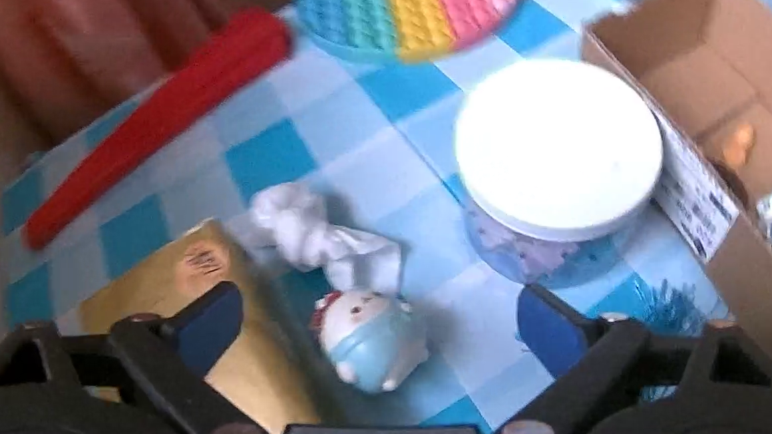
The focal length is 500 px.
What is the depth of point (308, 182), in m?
0.321
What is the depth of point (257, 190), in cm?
32.5
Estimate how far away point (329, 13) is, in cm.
40.6
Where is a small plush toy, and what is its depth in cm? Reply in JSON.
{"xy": [374, 339], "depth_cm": 20.8}
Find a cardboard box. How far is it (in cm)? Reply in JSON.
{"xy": [703, 50], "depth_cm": 30.9}
